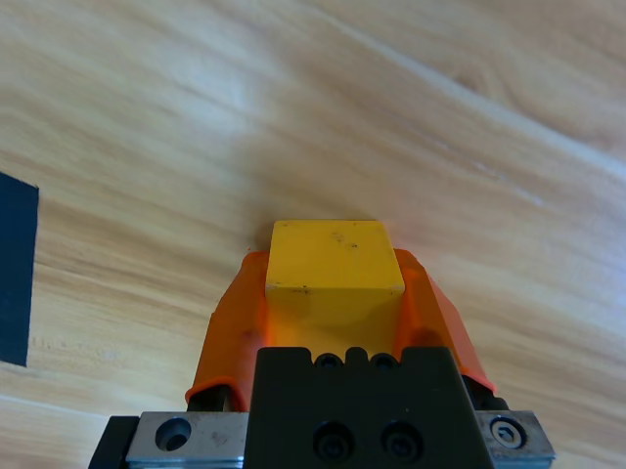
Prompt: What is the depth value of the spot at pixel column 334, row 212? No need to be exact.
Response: 14 cm.

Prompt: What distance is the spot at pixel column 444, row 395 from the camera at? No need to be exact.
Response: 7 cm.

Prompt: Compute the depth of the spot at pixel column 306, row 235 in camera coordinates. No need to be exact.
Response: 13 cm.

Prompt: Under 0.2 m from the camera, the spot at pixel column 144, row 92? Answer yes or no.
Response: Yes.

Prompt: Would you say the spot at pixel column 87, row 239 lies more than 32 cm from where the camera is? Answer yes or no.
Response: No.

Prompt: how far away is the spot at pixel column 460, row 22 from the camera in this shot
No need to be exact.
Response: 11 cm.

